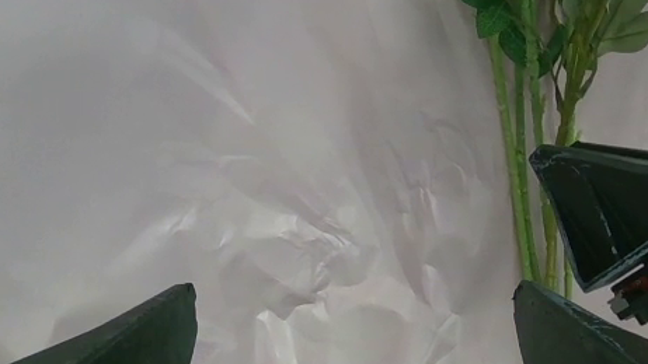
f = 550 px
How close are the fingertips to the stems seen at (515, 175), distance-wise? Don't use digits. Answer: eight inches
How far in front of the tool tip does the paper seen at (258, 144) sit along the gripper's axis, ignoring sideways offset? Don't use digits. Answer: four inches
Can you see if the paper seen at (258, 144) is left of the fingertips? Write 1 for yes and 0 for no. Answer: 1
